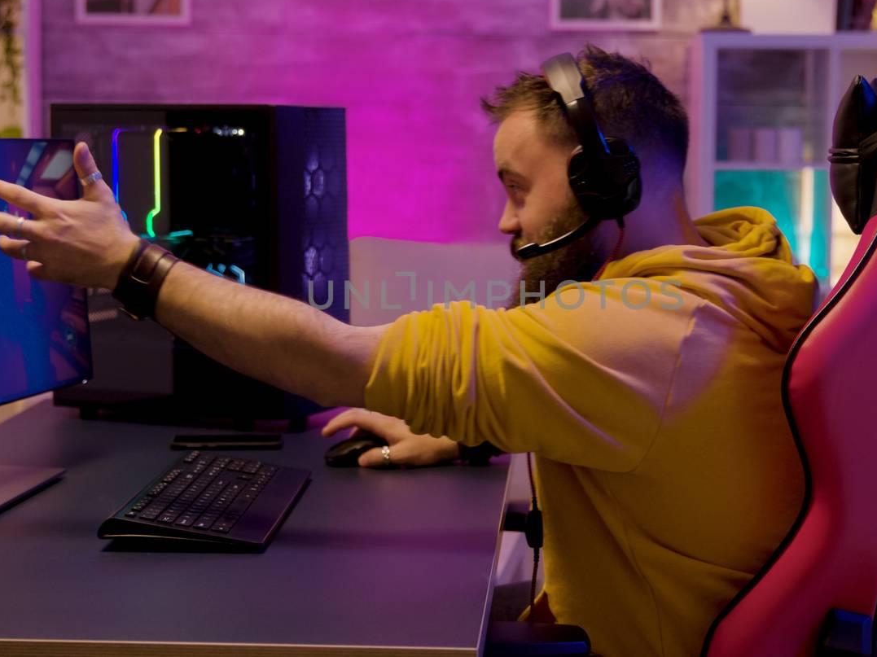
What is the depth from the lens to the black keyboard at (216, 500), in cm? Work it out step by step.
Edge pixels: (98, 536), (309, 472)
Real size across the line of sight ≈ 28.3 cm
Size in the image = √((309 - 98)² + (536 - 472)²) = 220 px
Focal length ≈ 1130 px
Depth = focal length · real size / size in the image = 1130 · 28.3 / 220 = 145.4 cm
